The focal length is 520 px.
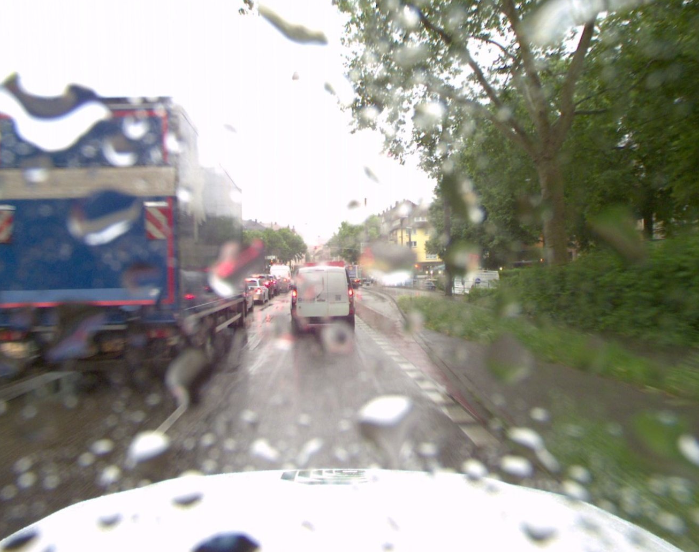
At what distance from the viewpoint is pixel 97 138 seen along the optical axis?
21.4 ft

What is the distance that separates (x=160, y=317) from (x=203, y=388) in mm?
1128

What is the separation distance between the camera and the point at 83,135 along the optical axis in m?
6.57

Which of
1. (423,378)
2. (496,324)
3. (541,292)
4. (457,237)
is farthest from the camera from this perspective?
(457,237)

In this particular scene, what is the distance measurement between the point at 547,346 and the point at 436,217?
42576 mm

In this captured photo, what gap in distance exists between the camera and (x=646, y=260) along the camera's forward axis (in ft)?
34.6

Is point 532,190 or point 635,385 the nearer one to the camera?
point 635,385

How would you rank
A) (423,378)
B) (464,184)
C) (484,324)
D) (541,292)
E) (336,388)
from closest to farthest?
(423,378)
(484,324)
(336,388)
(541,292)
(464,184)

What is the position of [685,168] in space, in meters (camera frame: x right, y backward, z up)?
(13.01, -21.22, 4.18)

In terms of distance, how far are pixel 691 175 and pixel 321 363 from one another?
16.4m

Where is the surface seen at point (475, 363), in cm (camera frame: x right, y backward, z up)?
(200, -864, -142)

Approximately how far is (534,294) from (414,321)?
12.0 ft

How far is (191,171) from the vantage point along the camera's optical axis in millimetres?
6660

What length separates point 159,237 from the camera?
662 centimetres

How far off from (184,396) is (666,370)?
601cm

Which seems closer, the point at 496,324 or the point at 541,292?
the point at 496,324

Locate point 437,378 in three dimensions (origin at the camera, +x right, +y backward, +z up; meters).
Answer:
(1.22, -7.52, -1.45)

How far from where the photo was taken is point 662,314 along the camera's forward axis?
1057 cm

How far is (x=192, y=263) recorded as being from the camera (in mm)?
6700

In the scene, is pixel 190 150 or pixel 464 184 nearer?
pixel 190 150

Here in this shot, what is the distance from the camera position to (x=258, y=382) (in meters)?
6.79

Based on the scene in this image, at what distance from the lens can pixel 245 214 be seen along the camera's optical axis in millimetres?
6832

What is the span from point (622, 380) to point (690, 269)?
4.07 meters
